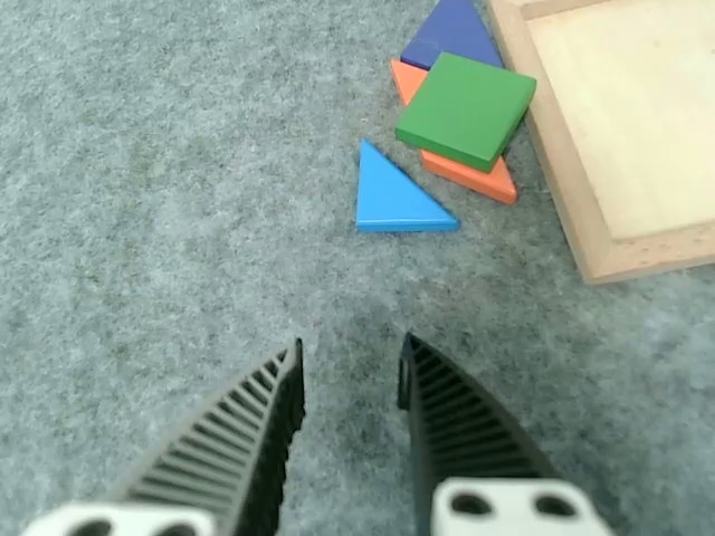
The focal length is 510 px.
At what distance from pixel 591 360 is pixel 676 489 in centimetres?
3.7

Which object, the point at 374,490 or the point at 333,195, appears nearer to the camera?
the point at 374,490

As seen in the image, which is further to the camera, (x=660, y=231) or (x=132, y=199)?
(x=132, y=199)

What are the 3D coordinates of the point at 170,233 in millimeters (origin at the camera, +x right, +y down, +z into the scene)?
(-59, -9, 171)

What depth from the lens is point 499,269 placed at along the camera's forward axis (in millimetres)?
154

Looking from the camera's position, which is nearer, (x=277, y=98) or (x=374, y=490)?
(x=374, y=490)

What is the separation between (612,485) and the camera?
0.433 feet

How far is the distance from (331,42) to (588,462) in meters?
0.157

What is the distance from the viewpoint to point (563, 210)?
0.149m

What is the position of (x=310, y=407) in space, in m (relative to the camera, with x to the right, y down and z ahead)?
(-0.010, 0.041, 0.145)

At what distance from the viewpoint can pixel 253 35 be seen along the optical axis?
18.8cm

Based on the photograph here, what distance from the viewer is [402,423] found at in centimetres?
14.1

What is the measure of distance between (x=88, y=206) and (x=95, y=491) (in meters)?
0.094

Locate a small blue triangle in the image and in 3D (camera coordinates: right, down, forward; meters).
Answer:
(390,195), at (0.014, -0.021, 0.163)

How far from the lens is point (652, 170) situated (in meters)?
0.153

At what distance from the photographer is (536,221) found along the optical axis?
0.158 metres

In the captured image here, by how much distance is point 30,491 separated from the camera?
14.7 cm

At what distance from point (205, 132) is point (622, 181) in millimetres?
140
